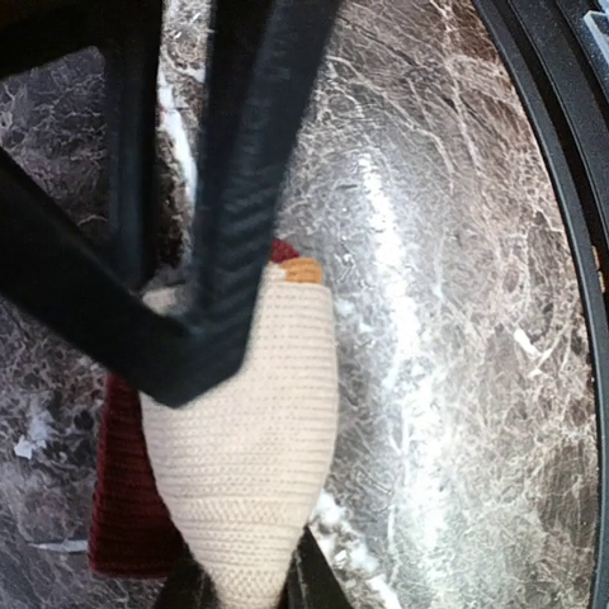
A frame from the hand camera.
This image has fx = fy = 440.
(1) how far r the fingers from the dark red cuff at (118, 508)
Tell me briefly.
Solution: The dark red cuff at (118, 508) sits 3.0 cm from the gripper's fingertips.
